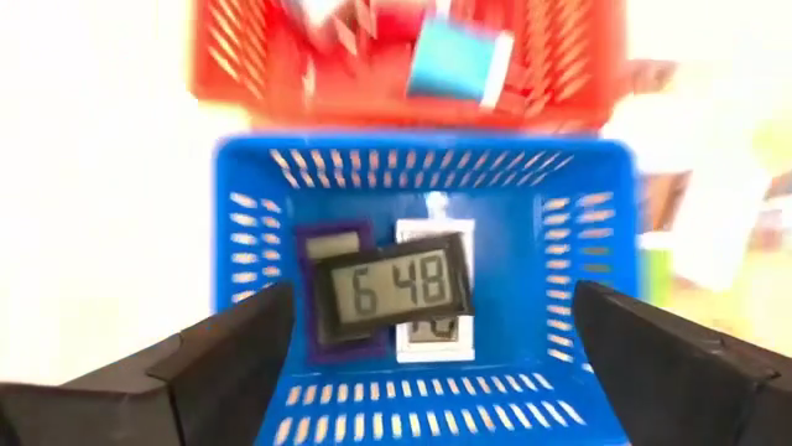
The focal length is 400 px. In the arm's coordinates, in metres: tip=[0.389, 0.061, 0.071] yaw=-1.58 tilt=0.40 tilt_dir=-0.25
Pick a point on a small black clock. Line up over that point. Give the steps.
Small black clock: at (395, 294)
Spot straight below the gripper: (410, 278)
Error right in the picture ≈ -0.006 m
Error up in the picture ≈ -0.006 m
Picture right, in the arm's axes = (cos(yaw), sin(yaw)) = (cos(-1.58), sin(-1.58)) = (-0.009, -1.000)
Picture up, in the arm's axes = (-sin(yaw), cos(yaw)) = (1.000, -0.009)
Move = error right * picture right + error up * picture up = -0.006 * (-0.009, -1.000) + (-0.006) * (1.000, -0.009) = (-0.006, 0.006) m
Goal = tip + move = (0.389, 0.061) + (-0.006, 0.006) = (0.383, 0.067) m
Length of the move = sqrt((-0.006)^2 + 0.006^2) = 0.008 m
Already lined up (within 0.02 m)? 0.008 < 0.02, so yes
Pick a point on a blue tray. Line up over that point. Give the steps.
Blue tray: at (594, 236)
Spot straight below the gripper: (410, 278)
Error right in the picture ≈ 0.079 m
Error up in the picture ≈ 0.018 m
Picture right, in the arm's axes = (cos(yaw), sin(yaw)) = (cos(-1.58), sin(-1.58)) = (-0.009, -1.000)
Picture up, in the arm's axes = (-sin(yaw), cos(yaw)) = (1.000, -0.009)
Move = error right * picture right + error up * picture up = 0.079 * (-0.009, -1.000) + 0.018 * (1.000, -0.009) = (0.017, -0.079) m
Goal = tip + move = (0.389, 0.061) + (0.017, -0.079) = (0.406, -0.018) m
Length of the move = sqrt(0.017^2 + (-0.079)^2) = 0.081 m
Already lined up (within 0.02 m)? 0.081 >= 0.02, so no
